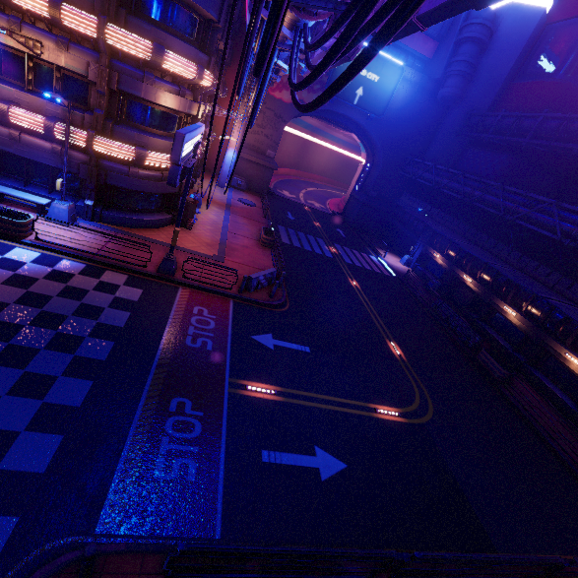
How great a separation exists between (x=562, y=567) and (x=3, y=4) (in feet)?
92.5

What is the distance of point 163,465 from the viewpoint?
842 cm

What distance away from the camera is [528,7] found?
31.4 metres

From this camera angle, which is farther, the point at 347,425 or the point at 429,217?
the point at 429,217

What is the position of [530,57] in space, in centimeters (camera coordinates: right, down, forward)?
(2516, -2419, 3235)

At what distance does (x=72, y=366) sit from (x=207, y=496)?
18.7 feet

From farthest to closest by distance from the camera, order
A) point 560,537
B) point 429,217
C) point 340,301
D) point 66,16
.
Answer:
point 429,217 → point 340,301 → point 66,16 → point 560,537

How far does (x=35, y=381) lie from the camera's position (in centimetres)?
897

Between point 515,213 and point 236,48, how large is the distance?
3188 centimetres

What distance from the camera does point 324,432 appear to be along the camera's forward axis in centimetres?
1135

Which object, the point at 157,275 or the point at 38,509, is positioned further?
the point at 157,275

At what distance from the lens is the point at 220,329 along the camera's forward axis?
14020mm

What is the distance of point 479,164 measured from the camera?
34072mm

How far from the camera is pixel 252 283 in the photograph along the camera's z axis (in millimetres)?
17211

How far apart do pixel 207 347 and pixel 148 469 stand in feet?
16.8

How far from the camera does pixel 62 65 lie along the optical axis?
45.9 feet

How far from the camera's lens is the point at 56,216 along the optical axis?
52.1ft

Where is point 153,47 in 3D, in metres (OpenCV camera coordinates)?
(-6.13, -10.89, 13.76)

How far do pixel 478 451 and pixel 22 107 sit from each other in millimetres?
25657

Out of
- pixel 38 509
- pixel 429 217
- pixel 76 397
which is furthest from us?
pixel 429 217

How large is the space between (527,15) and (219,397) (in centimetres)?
4631

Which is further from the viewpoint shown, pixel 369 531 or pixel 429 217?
pixel 429 217

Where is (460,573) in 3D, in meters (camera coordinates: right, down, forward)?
(4.41, 7.32, 8.43)
